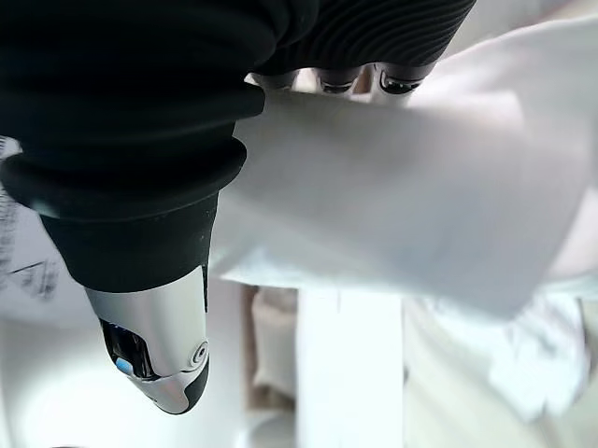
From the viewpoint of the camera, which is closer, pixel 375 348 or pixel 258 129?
pixel 258 129

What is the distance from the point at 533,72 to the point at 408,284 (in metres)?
0.10

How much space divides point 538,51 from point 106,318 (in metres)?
0.19

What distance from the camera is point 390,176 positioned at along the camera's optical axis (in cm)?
11.2

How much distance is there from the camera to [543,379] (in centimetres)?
33.5

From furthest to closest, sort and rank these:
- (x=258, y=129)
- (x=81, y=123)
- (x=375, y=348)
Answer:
(x=375, y=348) > (x=258, y=129) > (x=81, y=123)

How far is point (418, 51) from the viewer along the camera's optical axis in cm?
8.7

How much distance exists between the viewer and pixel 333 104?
0.11 metres

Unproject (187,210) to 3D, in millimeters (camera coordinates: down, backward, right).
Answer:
(-7, -69, -23)

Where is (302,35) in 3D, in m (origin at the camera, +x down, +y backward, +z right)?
(-0.046, -0.067, 0.004)

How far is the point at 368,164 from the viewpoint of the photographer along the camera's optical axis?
11.3 cm

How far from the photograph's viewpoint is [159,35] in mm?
45

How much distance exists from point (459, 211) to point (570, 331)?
0.34 metres

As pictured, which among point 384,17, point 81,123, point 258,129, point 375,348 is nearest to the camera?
point 81,123

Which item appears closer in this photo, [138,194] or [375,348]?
[138,194]

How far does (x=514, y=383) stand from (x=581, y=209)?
1.201 feet

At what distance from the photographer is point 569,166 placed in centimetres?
11.5

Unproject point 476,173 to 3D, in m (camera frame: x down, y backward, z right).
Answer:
(-0.023, -0.105, 0.068)

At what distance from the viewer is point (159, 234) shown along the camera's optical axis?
0.07m

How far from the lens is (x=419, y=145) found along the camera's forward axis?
0.11 metres

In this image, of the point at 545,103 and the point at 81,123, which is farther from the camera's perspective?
the point at 545,103

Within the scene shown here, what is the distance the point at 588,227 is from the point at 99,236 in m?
0.17

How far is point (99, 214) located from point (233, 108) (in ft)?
0.11
